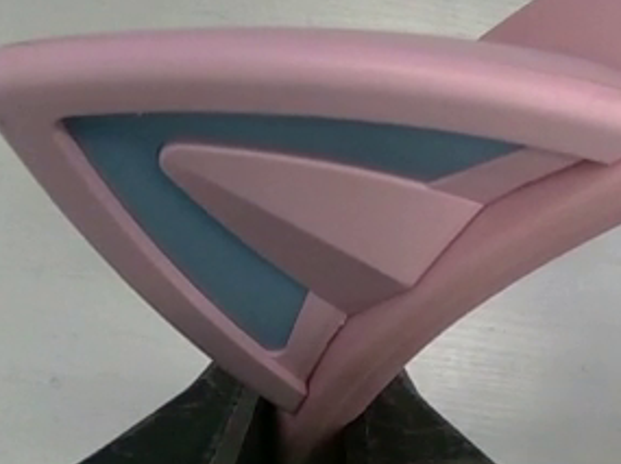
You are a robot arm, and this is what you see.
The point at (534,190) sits 8.0 centimeters from the camera.
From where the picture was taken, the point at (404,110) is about 7.6 centimeters away.
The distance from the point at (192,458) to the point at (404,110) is 4.1 centimeters.
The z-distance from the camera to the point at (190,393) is 10.9 centimeters.
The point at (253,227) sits 8.8 centimeters from the camera.
